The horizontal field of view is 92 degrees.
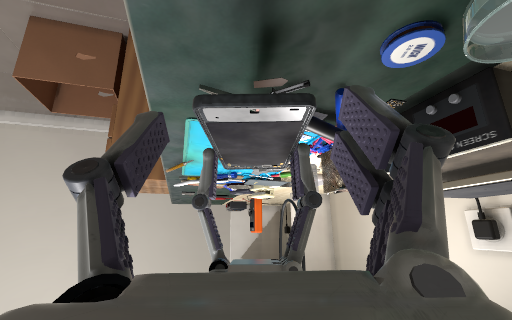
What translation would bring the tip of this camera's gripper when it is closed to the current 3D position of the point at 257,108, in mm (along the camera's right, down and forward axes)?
(3, -17, 17)

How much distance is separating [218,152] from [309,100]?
4.47 inches

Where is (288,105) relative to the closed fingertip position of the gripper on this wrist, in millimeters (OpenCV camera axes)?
(21, -18, 12)

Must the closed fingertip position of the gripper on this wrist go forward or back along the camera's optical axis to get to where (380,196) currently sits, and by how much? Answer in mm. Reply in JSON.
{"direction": "back", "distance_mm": 27}

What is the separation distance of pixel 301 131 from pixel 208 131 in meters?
0.068

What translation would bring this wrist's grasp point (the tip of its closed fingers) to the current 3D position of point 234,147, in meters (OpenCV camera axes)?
(-0.017, 0.002, 0.088)

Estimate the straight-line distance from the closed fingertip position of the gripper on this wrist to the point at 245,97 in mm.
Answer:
26

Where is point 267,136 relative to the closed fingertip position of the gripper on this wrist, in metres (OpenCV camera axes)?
(0.011, -0.005, 0.063)

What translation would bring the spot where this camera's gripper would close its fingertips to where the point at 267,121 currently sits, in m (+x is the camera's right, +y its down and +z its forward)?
(0.010, -0.012, 0.036)

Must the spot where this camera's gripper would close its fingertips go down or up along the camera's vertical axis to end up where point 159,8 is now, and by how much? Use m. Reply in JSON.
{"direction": "up", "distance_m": 0.089}

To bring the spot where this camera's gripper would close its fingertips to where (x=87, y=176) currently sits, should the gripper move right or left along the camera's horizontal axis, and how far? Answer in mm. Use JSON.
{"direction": "left", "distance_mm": 56}

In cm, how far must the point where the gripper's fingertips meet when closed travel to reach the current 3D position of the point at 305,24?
10.8

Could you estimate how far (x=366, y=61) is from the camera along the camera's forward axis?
0.223 m

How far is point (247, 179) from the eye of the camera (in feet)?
2.447

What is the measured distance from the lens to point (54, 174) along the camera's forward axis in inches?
74.30

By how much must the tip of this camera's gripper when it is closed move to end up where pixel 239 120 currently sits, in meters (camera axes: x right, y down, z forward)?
(-0.009, -0.013, 0.033)

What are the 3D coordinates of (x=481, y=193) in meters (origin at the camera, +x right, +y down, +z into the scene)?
(0.308, 0.046, 0.338)

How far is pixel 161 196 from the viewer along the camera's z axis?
6.786 feet

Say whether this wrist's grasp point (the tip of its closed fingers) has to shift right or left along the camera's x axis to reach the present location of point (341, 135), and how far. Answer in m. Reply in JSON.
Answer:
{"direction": "right", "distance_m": 0.049}

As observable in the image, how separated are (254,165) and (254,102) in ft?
0.480
